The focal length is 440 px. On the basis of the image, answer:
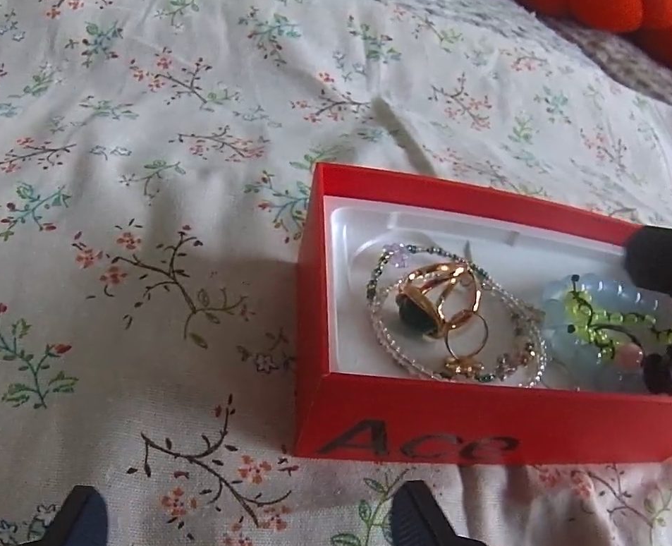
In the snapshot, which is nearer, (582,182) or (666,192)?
(582,182)

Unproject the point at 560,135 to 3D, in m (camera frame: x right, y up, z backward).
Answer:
(0.204, 0.127, -0.427)

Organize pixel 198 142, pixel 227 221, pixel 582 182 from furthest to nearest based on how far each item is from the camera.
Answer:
1. pixel 582 182
2. pixel 198 142
3. pixel 227 221

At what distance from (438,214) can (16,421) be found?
178 millimetres

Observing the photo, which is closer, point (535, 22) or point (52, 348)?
point (52, 348)

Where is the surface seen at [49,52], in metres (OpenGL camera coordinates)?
(-0.208, 0.178, -0.329)

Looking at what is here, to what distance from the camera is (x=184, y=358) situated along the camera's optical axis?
182 millimetres

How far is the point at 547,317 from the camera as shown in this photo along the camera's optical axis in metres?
0.19

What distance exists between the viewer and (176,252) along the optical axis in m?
0.21

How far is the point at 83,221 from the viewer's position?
0.709 feet

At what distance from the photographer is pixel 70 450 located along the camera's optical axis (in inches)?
5.71

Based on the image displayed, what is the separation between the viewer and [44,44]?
1.073 ft

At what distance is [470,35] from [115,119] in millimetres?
315

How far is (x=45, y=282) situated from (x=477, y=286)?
17.0 cm

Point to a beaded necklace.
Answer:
(521, 361)

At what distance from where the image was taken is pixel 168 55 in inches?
13.76

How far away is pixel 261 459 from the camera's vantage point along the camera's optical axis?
16.9 cm

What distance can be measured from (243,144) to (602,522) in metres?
0.27
